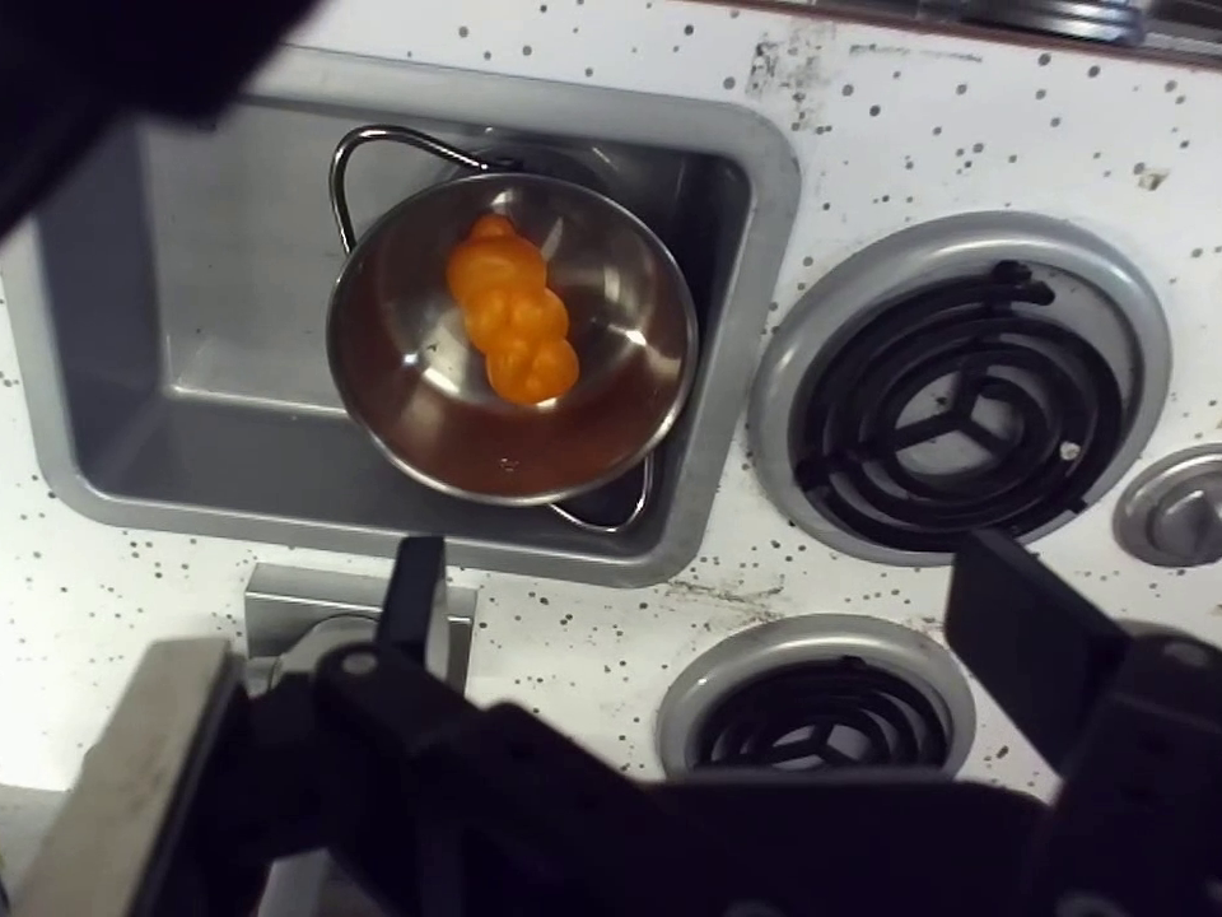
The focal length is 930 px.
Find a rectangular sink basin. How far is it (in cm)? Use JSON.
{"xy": [172, 263], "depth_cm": 38.3}
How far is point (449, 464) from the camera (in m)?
0.356
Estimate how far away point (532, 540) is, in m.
0.362
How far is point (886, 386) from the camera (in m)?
0.312
